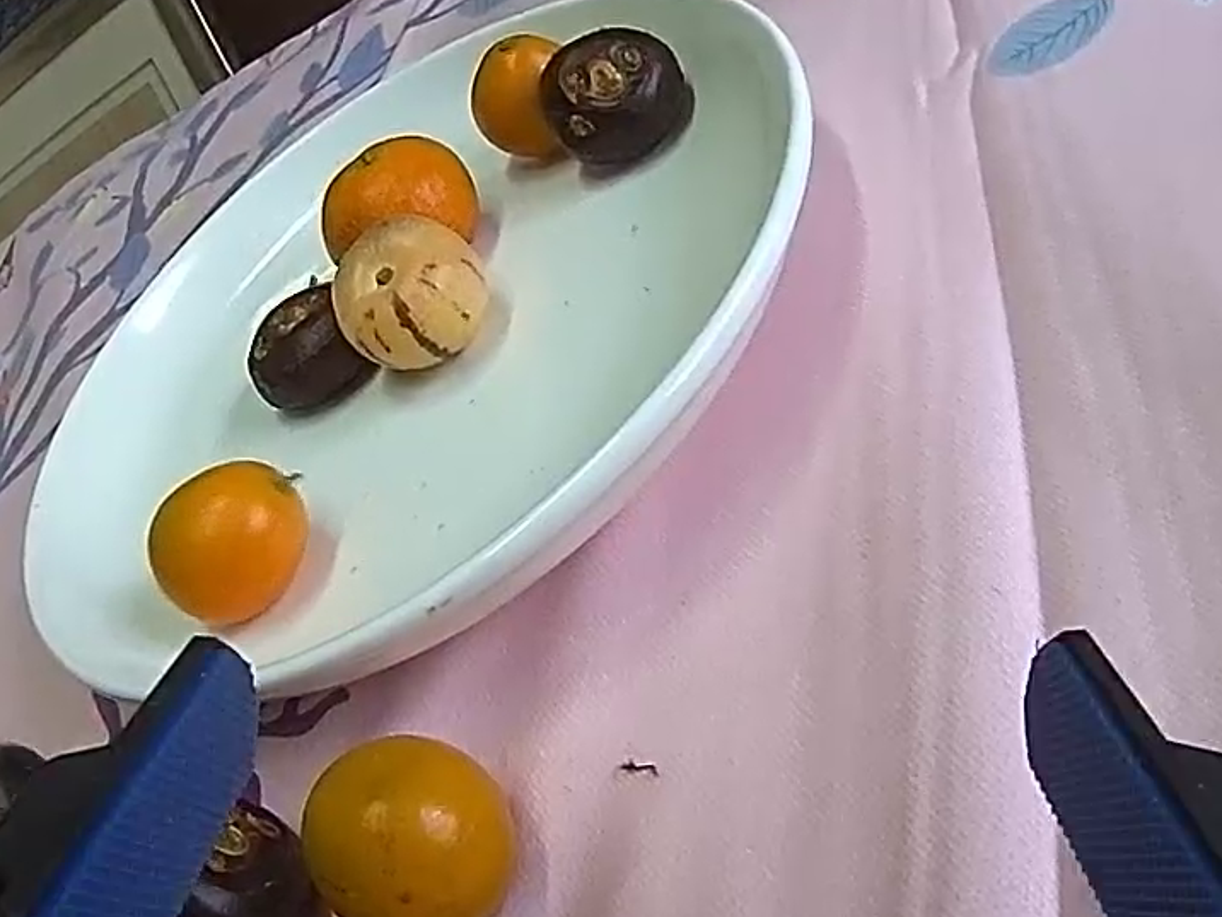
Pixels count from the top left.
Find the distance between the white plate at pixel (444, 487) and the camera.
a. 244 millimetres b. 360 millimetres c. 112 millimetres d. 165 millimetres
a
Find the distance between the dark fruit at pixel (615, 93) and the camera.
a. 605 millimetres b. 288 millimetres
b
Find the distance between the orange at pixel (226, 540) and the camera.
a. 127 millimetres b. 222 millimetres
b
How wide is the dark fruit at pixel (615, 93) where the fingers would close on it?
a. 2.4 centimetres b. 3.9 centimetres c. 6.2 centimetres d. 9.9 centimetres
b
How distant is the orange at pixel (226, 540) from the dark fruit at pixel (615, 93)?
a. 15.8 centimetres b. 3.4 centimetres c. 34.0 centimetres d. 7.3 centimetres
a
